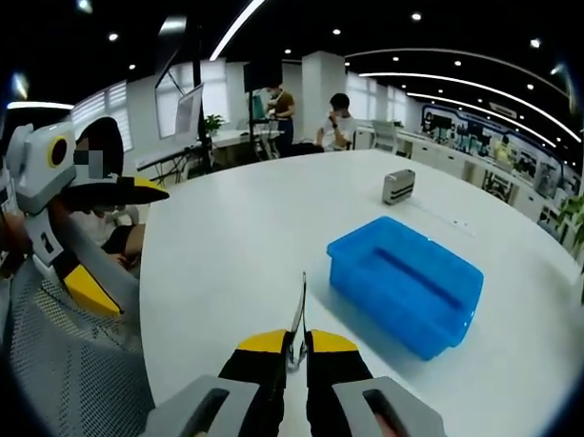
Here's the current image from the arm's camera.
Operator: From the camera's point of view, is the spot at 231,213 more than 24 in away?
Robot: no
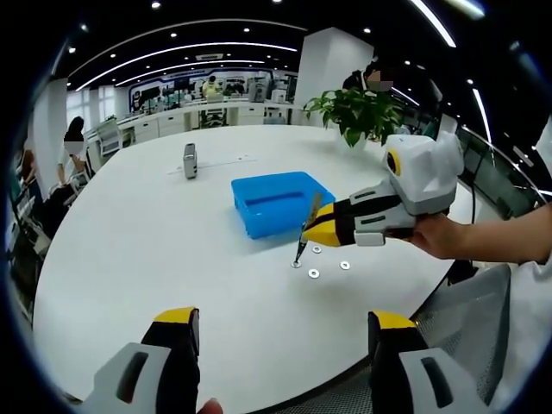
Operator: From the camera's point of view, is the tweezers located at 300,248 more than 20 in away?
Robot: no
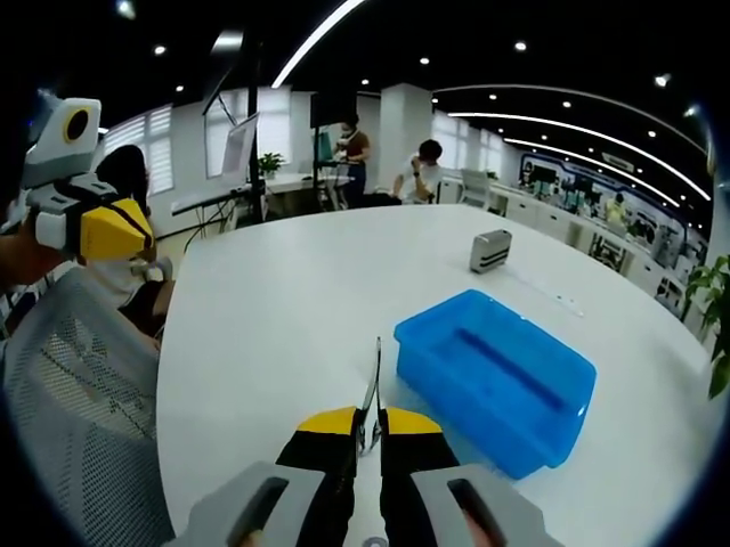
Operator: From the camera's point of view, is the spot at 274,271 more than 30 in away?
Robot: no
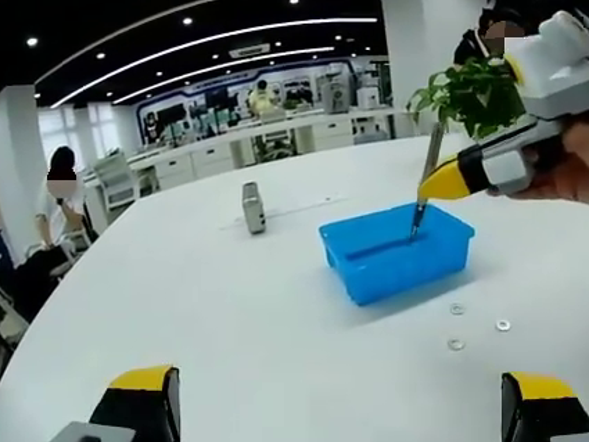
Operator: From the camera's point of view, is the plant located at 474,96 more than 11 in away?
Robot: yes
